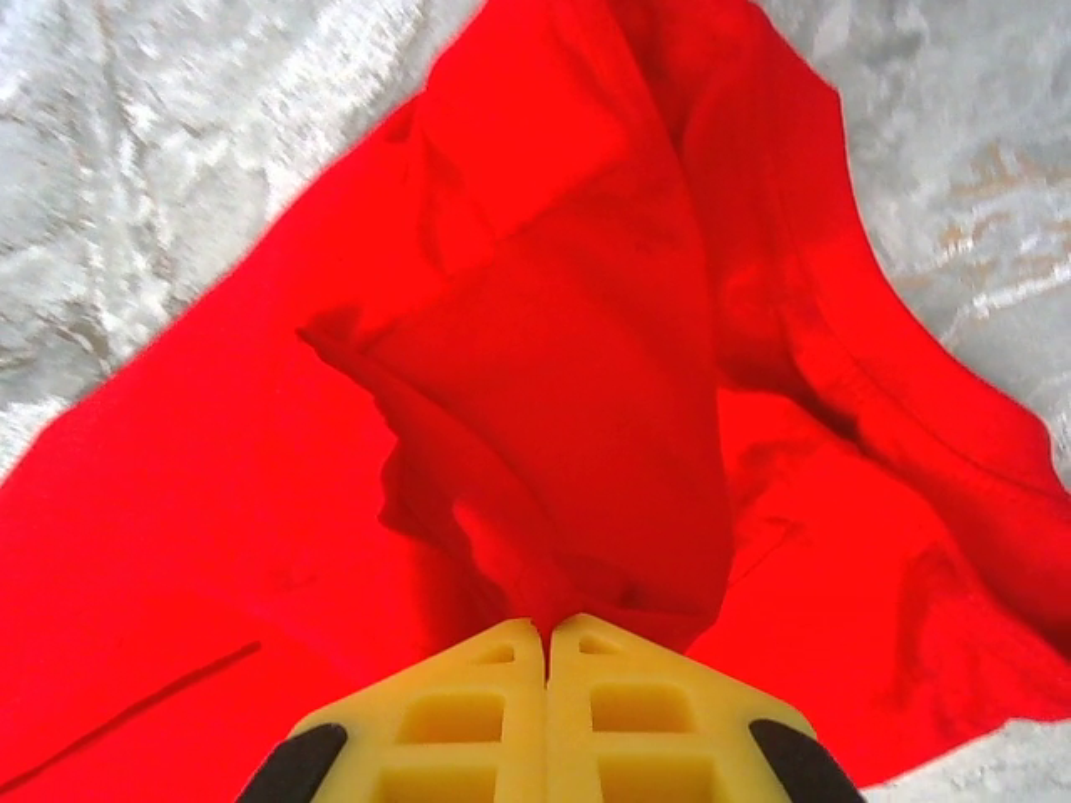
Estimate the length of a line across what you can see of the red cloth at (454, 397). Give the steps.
Physical size ≈ 30.7 cm
Edges: (78, 407), (983, 384)
Size in the image = √((983 − 78)² + (407 − 384)²) = 905 px
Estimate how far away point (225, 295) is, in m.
0.232
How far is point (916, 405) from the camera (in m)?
0.179
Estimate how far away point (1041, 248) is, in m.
0.173
